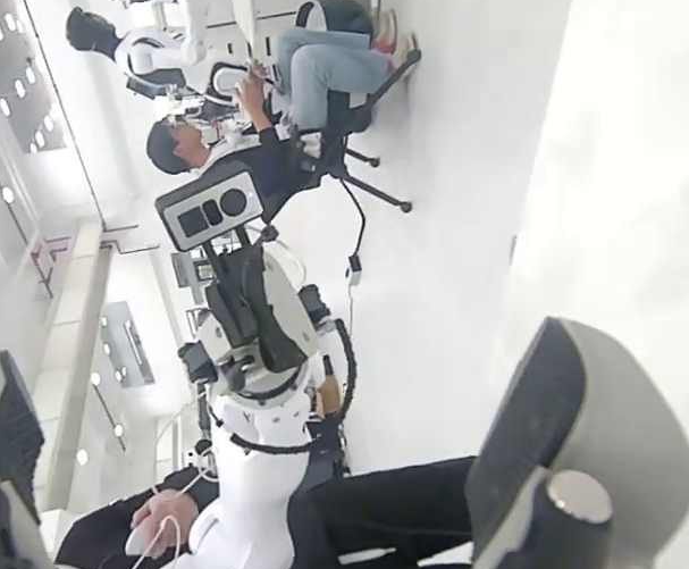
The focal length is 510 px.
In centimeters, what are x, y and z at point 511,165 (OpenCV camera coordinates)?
(50.0, -36.7, 173.5)

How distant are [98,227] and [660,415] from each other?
648.9cm

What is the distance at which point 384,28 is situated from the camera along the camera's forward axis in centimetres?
251.1

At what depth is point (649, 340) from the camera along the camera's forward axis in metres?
0.374

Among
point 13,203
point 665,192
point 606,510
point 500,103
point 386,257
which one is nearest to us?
point 606,510

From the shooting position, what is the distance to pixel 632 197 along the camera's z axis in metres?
0.371

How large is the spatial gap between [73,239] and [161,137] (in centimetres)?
433.8

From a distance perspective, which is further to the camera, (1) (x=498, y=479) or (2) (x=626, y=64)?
(2) (x=626, y=64)

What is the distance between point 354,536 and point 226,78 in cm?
246.1

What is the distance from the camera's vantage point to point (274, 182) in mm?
2324

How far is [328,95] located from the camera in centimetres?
222.4

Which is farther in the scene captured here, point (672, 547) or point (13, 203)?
point (13, 203)

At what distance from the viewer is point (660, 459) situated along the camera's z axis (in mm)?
85

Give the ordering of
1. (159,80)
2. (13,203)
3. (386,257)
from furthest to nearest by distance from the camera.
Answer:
(13,203) > (386,257) > (159,80)

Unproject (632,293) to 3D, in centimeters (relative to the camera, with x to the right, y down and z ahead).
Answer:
(18.9, 0.9, 38.2)

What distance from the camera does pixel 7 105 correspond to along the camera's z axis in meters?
5.400

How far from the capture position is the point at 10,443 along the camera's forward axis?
0.088m

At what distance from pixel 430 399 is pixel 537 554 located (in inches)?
105.59

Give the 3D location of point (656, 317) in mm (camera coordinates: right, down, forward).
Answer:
(196, 24, 366)

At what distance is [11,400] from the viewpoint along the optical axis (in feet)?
0.302

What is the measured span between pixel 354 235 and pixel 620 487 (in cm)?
345.9

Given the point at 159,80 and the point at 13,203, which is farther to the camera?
the point at 13,203

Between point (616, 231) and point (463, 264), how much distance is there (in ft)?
5.785
